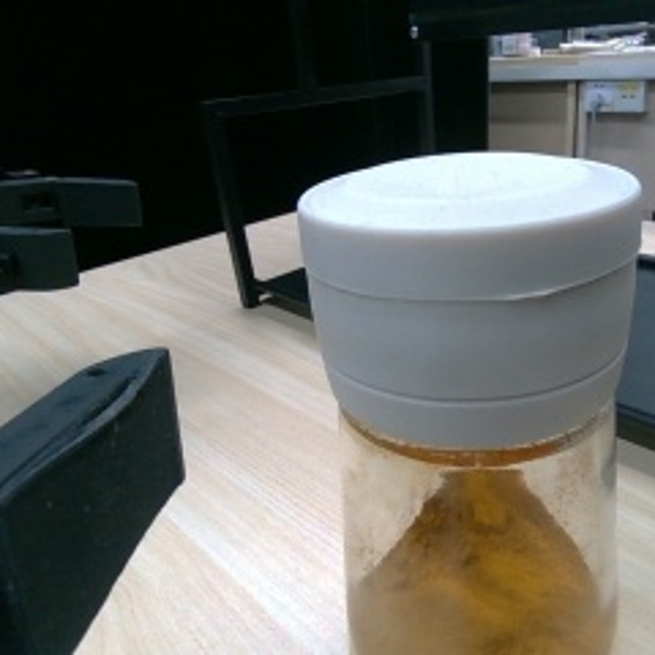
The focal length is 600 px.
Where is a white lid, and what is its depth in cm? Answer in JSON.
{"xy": [473, 246], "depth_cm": 7.5}
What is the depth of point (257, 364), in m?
0.347
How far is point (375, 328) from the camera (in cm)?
8.7
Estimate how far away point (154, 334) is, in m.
0.392
